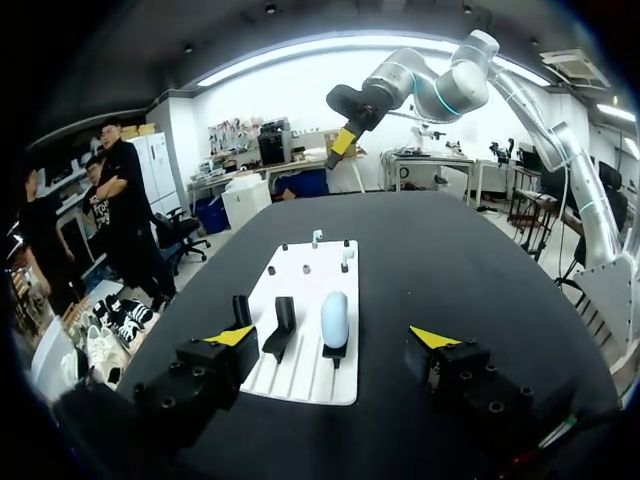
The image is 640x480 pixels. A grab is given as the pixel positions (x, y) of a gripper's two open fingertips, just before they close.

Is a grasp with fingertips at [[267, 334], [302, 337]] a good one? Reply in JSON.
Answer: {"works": true}

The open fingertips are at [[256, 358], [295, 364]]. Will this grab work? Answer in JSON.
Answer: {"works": true}

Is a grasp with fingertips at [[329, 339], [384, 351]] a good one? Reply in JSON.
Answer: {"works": false, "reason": "finger_hits_object"}

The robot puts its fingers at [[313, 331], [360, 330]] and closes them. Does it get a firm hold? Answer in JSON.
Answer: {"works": true}

